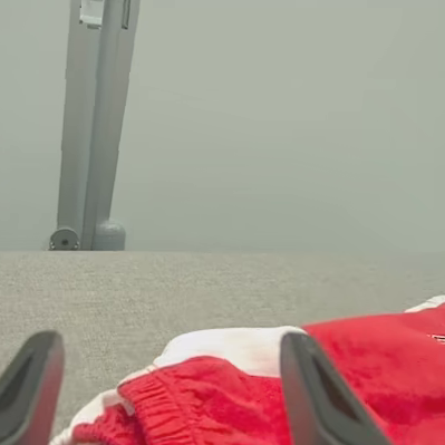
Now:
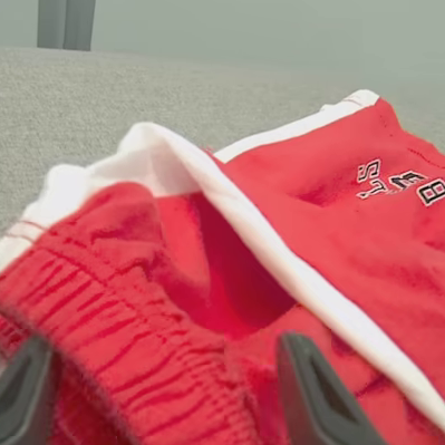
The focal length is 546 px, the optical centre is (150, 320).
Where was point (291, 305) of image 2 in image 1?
out of view
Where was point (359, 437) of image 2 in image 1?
on the gripper
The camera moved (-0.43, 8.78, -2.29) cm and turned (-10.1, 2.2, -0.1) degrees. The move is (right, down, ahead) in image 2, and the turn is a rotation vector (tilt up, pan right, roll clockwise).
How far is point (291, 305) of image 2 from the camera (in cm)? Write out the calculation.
In image 1: out of view, so can't triangulate
Depth ≈ 14.8 cm
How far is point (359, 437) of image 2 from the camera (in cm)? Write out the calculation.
In image 1: it moves with the camera, so can't triangulate
Depth ≈ 7.8 cm
